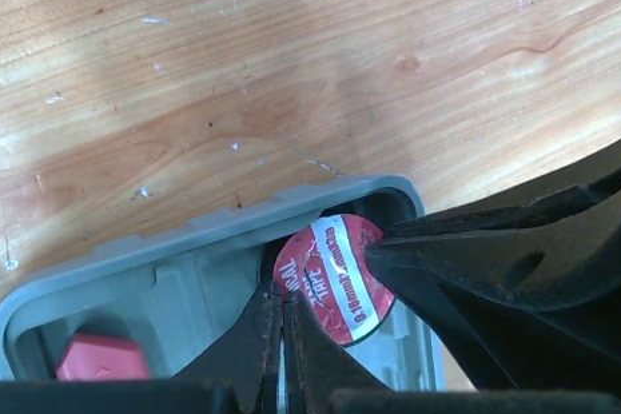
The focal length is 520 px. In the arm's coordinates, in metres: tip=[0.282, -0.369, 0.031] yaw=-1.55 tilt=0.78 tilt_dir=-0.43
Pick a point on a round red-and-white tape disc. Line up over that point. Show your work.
Round red-and-white tape disc: at (337, 275)
Where the gripper would land: (258, 279)
Gap right in the picture: about 0.017 m
Gap up in the picture: about 0.005 m
Picture right, in the arm's axes = (cos(yaw), sin(yaw)) = (cos(-1.55), sin(-1.55)) = (0.021, -1.000)
Picture up, in the arm's axes = (-sin(yaw), cos(yaw)) = (1.000, 0.021)
Move = gap right * picture right + gap up * picture up = 0.017 * (0.021, -1.000) + 0.005 * (1.000, 0.021) = (0.005, -0.017) m
New position = tip + move = (0.282, -0.369) + (0.005, -0.017) = (0.287, -0.386) m
Distance to move = sqrt(0.005^2 + (-0.017)^2) = 0.018 m
Lined up before the move (within 0.02 m)? 0.018 < 0.02, so yes
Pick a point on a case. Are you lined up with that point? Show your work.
Case: at (196, 235)
Where the gripper would land: (258, 279)
Gap right in the picture: about -0.025 m
Gap up in the picture: about 0.020 m
Picture right, in the arm's axes = (cos(yaw), sin(yaw)) = (cos(-1.55), sin(-1.55)) = (0.021, -1.000)
Picture up, in the arm's axes = (-sin(yaw), cos(yaw)) = (1.000, 0.021)
Move = gap right * picture right + gap up * picture up = -0.025 * (0.021, -1.000) + 0.020 * (1.000, 0.021) = (0.019, 0.025) m
New position = tip + move = (0.282, -0.369) + (0.019, 0.025) = (0.301, -0.344) m
Distance to move = sqrt(0.019^2 + 0.025^2) = 0.031 m
Lined up (within 0.02 m)? 0.031 >= 0.02, so no
